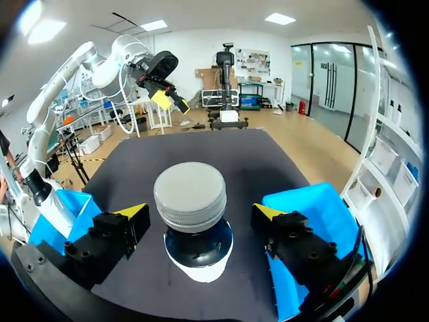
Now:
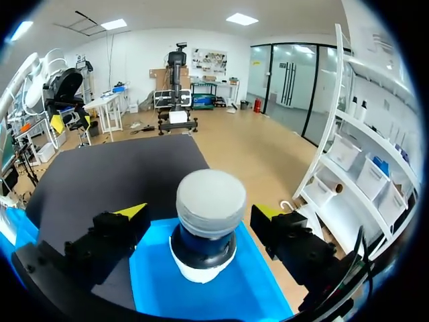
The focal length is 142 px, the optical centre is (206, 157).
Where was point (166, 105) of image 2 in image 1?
[216, 104]
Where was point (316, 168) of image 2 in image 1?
[360, 171]
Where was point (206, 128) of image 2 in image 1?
[254, 128]
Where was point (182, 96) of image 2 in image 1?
[232, 96]
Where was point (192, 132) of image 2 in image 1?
[242, 131]
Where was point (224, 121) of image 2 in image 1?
[270, 122]
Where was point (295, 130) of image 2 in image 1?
[338, 134]
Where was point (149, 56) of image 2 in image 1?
[193, 56]
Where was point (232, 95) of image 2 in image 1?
[278, 96]
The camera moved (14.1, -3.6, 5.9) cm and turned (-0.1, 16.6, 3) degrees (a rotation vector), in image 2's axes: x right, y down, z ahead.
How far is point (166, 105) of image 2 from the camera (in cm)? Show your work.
Same point in image 1: (216, 104)
Lens distortion: small
Corrected for the turn = (216, 104) rotated by (0.1, -16.6, -3) degrees = (171, 103)
Shift in x = 171 - 166 = 5 px, too small to triangulate
Estimated depth ≈ 311.4 cm
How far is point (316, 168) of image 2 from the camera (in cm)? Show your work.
Same point in image 1: (360, 171)
Lens distortion: too large to triangulate
Estimated depth ≈ 106.5 cm
